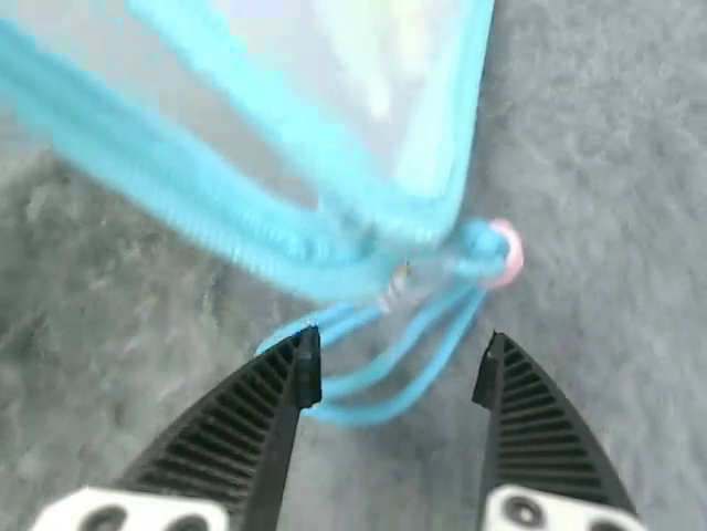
[request] How far away does the spot at (554,481) sit from the point where this was shot? (in mm)
[reply] 83 mm
[request] Please tell me the depth of the spot at (255,483) as seen from the camera. (in mm)
[reply] 83 mm
[request] Which object lies further away from the lens, the spot at (330,316) or the spot at (592,218)?
[reply] the spot at (592,218)
[request] From the spot at (592,218), how far is the spot at (330,316)? (in mm)
[reply] 118 mm
[request] How long would a straight line from the spot at (554,481) to the spot at (536,240) be? (in mm)
[reply] 133 mm
[request] Distance of the spot at (525,218) from the lens? (in mm)
[reply] 203 mm
[request] Give me the direct distance from the spot at (525,218) to the spot at (255,483). (in mm)
[reply] 156 mm
[request] Is the spot at (536,240) at less than 150 mm from the camera? Answer yes or no.
[reply] no
